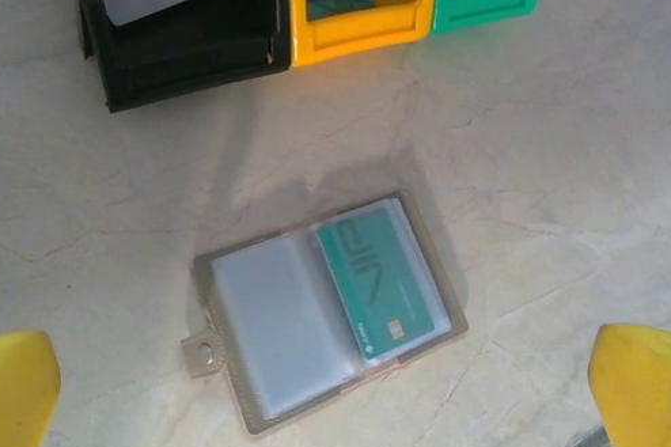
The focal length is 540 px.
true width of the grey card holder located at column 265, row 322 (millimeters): 102
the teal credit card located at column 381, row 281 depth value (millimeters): 343
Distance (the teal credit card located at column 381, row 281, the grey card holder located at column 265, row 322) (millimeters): 78
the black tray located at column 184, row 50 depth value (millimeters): 315
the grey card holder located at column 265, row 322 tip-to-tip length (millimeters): 168
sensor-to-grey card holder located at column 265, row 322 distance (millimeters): 317
